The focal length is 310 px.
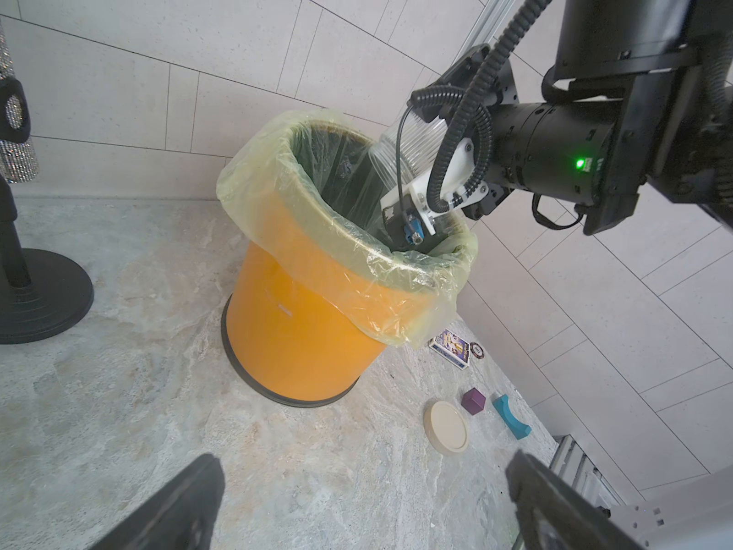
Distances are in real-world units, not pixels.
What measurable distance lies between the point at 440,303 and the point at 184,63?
1.494ft

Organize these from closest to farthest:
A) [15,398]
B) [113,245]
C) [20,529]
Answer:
[20,529]
[15,398]
[113,245]

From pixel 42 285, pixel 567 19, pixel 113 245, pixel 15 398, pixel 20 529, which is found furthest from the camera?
pixel 113 245

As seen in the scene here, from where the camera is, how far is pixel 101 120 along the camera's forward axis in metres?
0.417

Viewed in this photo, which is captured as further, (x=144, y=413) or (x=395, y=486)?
(x=395, y=486)

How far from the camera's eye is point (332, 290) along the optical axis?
0.276m

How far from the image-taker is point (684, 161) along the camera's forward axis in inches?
7.29

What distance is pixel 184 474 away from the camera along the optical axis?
0.076 m

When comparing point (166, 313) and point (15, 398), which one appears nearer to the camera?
point (15, 398)

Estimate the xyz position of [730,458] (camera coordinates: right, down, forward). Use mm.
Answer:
(626, 295, 512)

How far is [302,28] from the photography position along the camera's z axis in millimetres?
489

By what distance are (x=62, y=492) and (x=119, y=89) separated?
0.430 meters

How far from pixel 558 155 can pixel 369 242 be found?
0.148 m

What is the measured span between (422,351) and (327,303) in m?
0.357

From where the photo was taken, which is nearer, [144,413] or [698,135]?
[698,135]

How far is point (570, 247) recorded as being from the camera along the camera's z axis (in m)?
0.625

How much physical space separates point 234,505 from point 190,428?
0.090m

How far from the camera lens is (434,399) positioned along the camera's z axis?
53.6cm

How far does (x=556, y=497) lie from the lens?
7.1 centimetres

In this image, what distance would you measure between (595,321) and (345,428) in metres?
0.540

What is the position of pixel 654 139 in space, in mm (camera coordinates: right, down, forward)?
(178, -78, 192)

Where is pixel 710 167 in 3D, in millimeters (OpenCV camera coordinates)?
(196, -57, 177)

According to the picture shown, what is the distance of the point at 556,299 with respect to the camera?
2.150 feet
